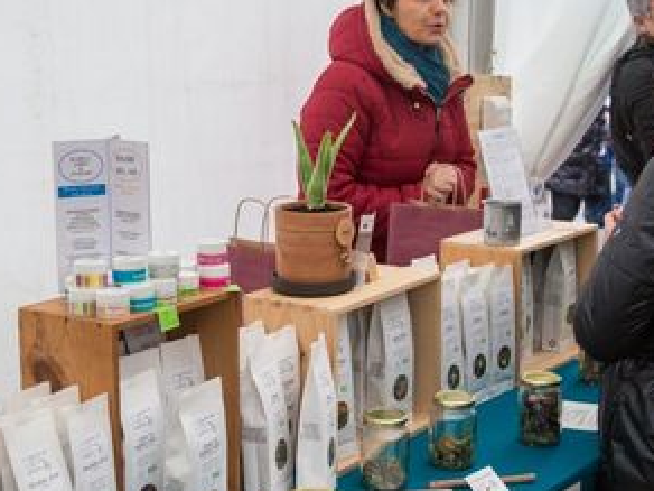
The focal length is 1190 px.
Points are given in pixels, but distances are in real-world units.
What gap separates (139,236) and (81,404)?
0.26m

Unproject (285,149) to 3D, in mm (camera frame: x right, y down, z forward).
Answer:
(-105, -250, 3115)

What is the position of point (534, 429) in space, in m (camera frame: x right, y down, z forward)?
(0.34, 0.30, 1.91)

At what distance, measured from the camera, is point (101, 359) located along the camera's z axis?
145cm

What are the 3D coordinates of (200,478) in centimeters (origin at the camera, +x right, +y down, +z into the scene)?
(-16, 29, 151)

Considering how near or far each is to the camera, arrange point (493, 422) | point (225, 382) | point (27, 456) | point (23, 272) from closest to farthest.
point (27, 456) → point (225, 382) → point (493, 422) → point (23, 272)

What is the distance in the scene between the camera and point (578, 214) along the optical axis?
15.6ft

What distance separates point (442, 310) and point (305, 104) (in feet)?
3.36

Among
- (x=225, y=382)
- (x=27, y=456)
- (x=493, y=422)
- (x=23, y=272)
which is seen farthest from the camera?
(x=23, y=272)

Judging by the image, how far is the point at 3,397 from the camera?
268cm

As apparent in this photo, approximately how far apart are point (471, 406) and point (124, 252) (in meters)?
0.60

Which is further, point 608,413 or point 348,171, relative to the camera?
point 348,171

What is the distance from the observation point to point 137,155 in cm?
155

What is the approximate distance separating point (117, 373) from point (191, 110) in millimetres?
1510

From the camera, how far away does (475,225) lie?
238 cm

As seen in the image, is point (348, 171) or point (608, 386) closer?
point (608, 386)

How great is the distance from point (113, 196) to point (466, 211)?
3.19 feet

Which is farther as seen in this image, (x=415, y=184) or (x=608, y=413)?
(x=415, y=184)

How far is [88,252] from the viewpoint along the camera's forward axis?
1563 mm

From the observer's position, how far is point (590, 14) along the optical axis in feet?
11.4

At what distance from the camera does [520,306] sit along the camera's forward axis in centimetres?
219

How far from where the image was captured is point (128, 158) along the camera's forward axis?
156 centimetres

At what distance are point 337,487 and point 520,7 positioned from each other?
2.13 meters
